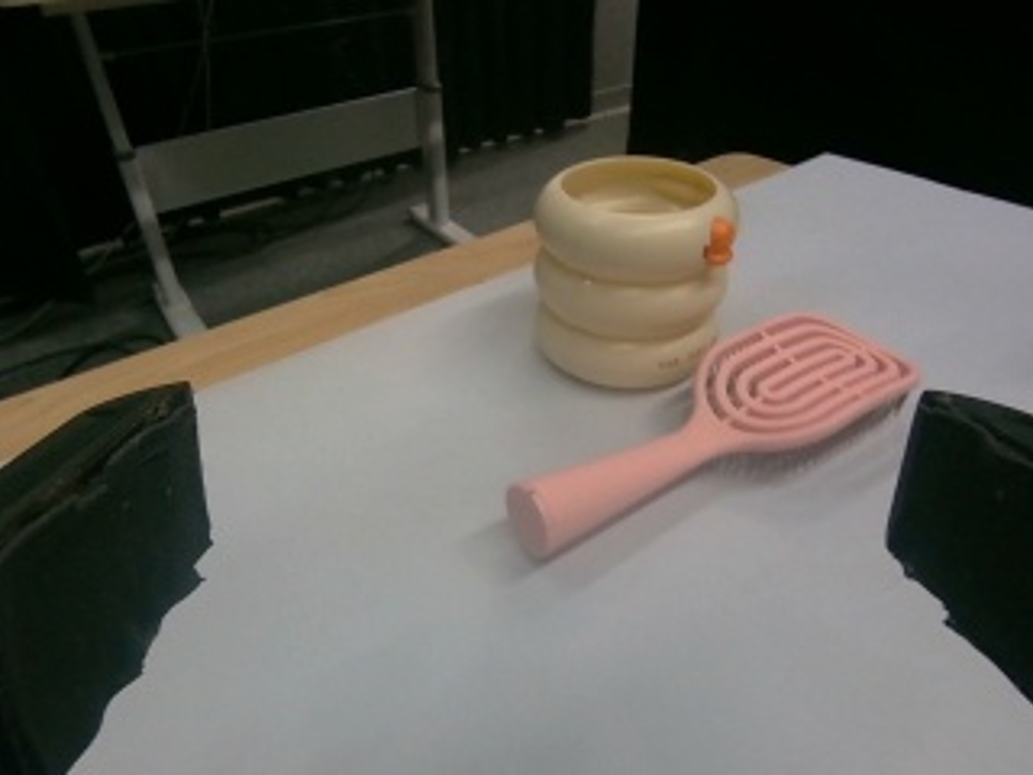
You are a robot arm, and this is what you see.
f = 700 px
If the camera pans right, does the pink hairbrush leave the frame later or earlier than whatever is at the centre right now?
later

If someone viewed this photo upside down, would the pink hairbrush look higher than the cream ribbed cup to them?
yes

